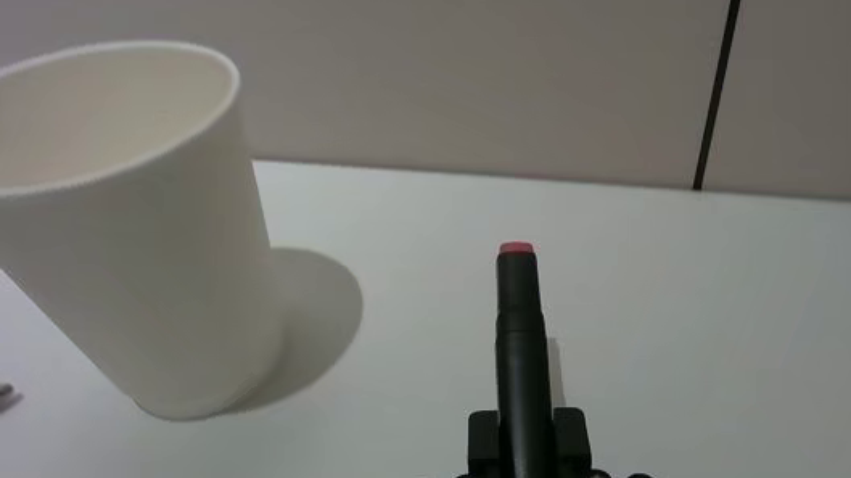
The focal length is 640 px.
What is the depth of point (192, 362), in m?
0.224
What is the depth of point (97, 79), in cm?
22.4
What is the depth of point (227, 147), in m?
0.199
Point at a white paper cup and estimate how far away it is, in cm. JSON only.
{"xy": [134, 235], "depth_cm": 18.4}
